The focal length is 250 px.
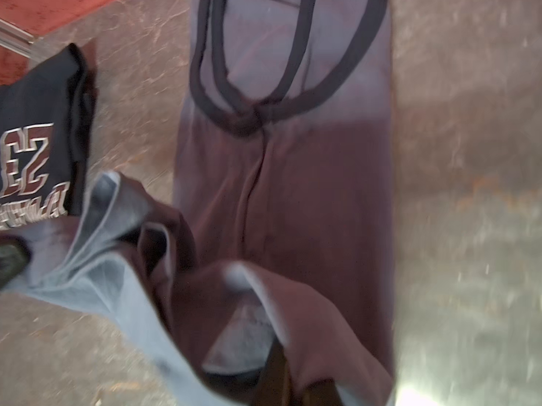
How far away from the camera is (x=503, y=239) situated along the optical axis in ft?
0.526

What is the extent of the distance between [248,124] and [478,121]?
0.669 feet

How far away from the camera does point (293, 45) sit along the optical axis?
0.248 m

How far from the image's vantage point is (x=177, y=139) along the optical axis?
32.1 centimetres

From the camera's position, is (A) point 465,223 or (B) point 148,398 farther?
(B) point 148,398

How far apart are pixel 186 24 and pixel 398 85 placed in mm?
285

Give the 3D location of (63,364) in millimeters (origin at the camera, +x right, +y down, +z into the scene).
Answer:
(-301, 220, 396)

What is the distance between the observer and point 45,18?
52.2 centimetres

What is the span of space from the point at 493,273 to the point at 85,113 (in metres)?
0.537

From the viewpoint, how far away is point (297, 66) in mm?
244

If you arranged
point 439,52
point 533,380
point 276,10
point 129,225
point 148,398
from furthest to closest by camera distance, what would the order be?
point 148,398, point 276,10, point 439,52, point 533,380, point 129,225

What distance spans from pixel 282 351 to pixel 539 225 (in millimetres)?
194

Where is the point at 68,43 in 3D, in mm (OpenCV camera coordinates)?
(-371, -277, 477)

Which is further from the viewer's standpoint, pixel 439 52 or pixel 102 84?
pixel 102 84

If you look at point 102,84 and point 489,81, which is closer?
point 489,81

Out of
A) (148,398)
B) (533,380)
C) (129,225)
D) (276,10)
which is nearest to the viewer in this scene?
(129,225)

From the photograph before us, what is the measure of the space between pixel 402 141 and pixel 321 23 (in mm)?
140

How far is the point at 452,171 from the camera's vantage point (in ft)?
0.581

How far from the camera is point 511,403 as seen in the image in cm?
15.4

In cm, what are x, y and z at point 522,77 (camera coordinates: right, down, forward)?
(18.1, -8.4, 15.9)

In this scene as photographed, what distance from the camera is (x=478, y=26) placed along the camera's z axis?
0.174 metres

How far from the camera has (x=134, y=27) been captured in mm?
383

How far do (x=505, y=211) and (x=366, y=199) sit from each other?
0.310 ft
